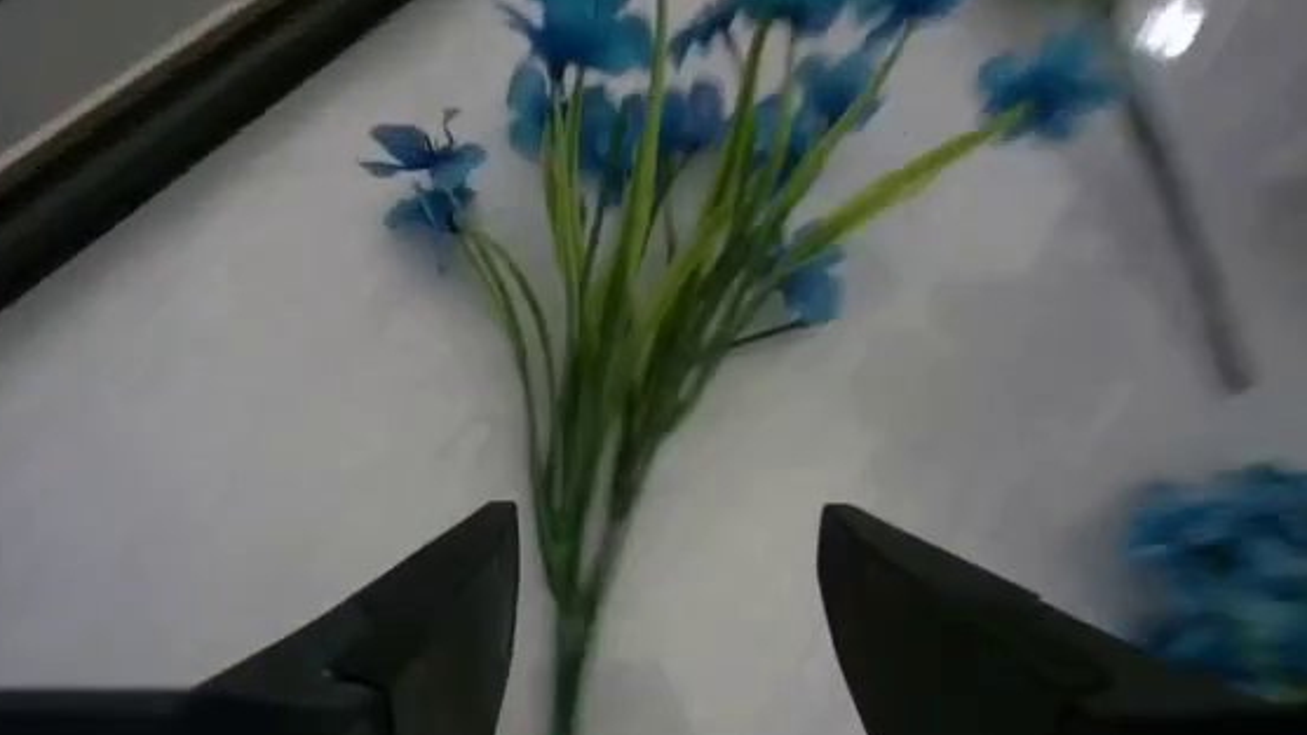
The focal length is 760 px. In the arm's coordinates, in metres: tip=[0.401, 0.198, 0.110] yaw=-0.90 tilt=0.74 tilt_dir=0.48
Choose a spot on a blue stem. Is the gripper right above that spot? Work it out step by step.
Blue stem: pixel (583, 616)
Going straight down, the gripper lands at: (585, 619)
Error right in the picture ≈ -0.001 m
Error up in the picture ≈ 0.001 m
Picture right, in the arm's axes = (cos(yaw), sin(yaw)) = (cos(-0.90), sin(-0.90)) = (0.622, -0.783)
Picture up, in the arm's axes = (-sin(yaw), cos(yaw)) = (0.783, 0.622)
Move = error right × picture right + error up × picture up = -0.001 × (0.622, -0.783) + 0.001 × (0.783, 0.622) = (0.000, 0.001) m
Target = tip + move = (0.401, 0.198) + (0.000, 0.001) = (0.401, 0.199) m
Length of the move = √(0.000² + 0.001²) = 0.001 m
Lined up (within 0.02 m)? 0.001 < 0.02, so yes
